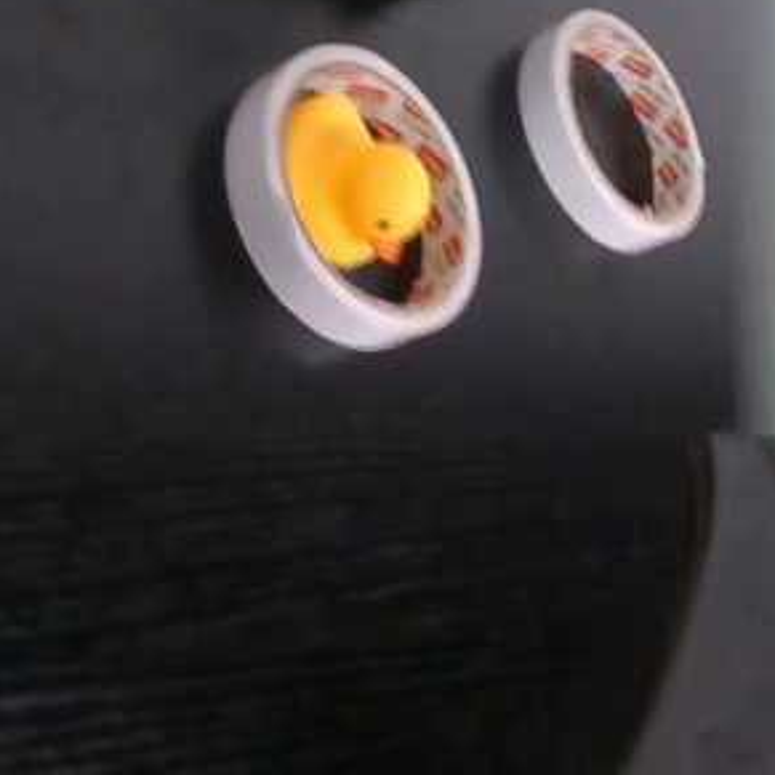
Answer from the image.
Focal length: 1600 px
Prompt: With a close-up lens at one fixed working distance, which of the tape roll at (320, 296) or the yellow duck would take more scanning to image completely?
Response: the tape roll

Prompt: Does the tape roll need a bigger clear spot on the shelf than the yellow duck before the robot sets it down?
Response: yes

